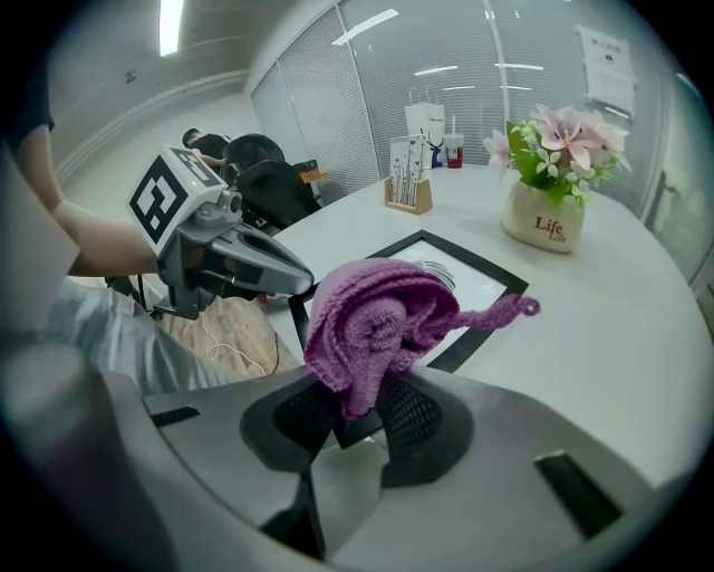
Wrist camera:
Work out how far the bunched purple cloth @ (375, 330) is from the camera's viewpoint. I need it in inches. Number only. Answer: 2.8
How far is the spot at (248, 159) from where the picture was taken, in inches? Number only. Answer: 18.0
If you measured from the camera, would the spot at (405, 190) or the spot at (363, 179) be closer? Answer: spot at (405, 190)
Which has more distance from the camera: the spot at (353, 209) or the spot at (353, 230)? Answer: spot at (353, 209)
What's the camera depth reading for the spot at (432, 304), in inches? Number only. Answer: 3.2
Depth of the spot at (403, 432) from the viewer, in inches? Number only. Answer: 2.8
